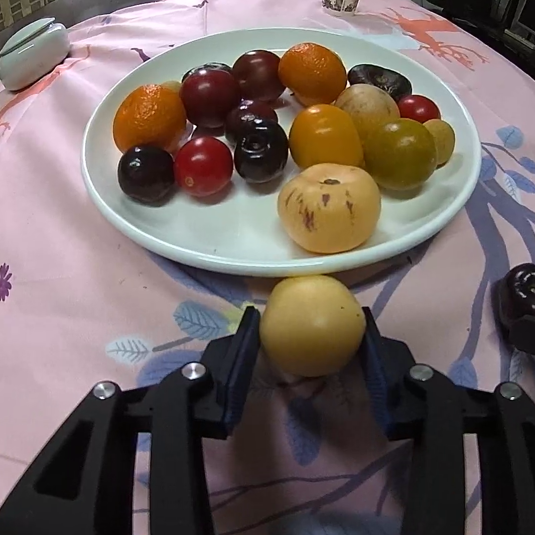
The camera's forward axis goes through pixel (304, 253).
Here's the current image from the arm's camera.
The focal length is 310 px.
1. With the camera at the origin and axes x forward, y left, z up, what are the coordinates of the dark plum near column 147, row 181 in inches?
5.3, 3.1, 1.1
